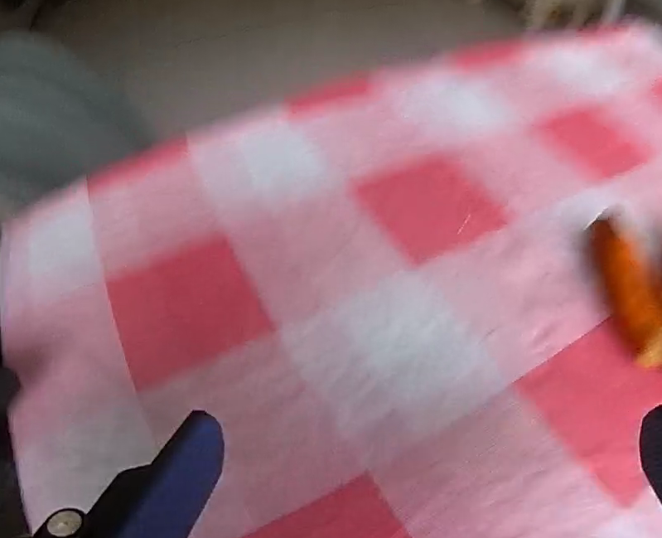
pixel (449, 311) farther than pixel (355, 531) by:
4.7 centimeters.
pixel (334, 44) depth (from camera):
131.4 centimeters.
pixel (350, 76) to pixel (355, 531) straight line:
117.5 centimeters.
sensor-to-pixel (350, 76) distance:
117.6 centimeters.
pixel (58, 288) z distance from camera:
19.3 centimeters.
